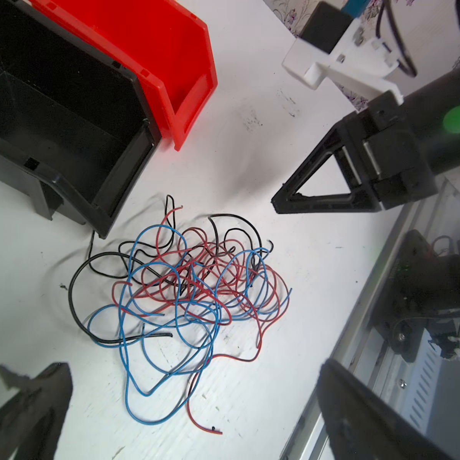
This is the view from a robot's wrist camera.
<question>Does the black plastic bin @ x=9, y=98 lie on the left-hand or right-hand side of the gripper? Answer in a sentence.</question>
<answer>To bring the tool in line with the black plastic bin @ x=9, y=98, nudge it left.</answer>
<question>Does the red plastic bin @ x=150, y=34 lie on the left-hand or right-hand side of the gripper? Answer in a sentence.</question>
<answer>To bring the tool in line with the red plastic bin @ x=150, y=34, nudge it left.</answer>
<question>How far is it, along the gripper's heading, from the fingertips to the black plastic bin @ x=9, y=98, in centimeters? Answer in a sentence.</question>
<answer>The along-axis distance from the fingertips to the black plastic bin @ x=9, y=98 works out to 21.5 cm.</answer>
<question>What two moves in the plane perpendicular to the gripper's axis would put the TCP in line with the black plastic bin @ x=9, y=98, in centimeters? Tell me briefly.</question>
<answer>Move 18.1 cm left and 7.9 cm up.</answer>
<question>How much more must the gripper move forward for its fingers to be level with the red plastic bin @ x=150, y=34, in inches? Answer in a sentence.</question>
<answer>To be level with the red plastic bin @ x=150, y=34, the gripper must still advance 12.0 in.</answer>
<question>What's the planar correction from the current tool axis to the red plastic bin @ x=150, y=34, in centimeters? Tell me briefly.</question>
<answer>You'd move 5.3 cm left and 14.0 cm up.</answer>
